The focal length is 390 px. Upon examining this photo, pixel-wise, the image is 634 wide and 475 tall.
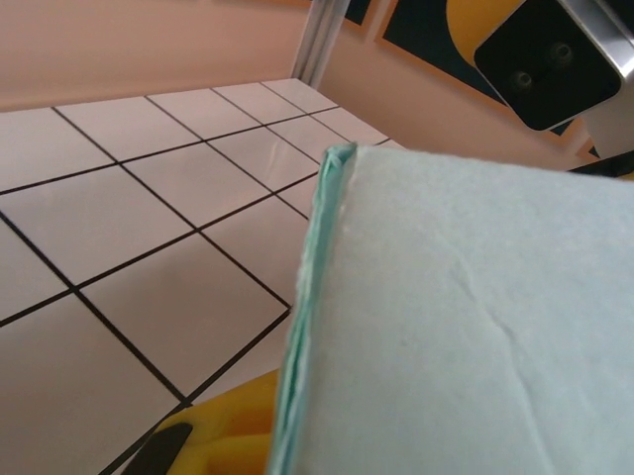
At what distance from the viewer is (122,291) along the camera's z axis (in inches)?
9.81

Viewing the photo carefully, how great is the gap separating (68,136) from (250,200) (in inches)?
6.58

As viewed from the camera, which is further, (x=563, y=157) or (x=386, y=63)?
(x=386, y=63)

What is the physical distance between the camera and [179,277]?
0.896 ft

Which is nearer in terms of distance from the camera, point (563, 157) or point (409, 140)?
point (563, 157)

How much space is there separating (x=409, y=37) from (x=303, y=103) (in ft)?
0.657

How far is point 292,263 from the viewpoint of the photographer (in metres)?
0.324

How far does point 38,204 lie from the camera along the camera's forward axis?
0.276 metres

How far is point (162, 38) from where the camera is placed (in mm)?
448

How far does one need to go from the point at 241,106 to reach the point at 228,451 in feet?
1.636

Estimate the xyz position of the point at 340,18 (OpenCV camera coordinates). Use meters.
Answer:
(0.042, -0.367, 0.644)

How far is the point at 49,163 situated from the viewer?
1.010 feet

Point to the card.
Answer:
(466, 327)

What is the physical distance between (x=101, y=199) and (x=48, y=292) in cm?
9.4

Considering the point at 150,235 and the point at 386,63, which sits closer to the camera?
the point at 150,235

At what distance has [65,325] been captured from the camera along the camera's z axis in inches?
8.67

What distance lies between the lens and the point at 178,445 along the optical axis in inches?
2.28

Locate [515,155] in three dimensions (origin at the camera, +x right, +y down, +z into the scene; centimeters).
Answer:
(29.8, -12.5, 57.9)
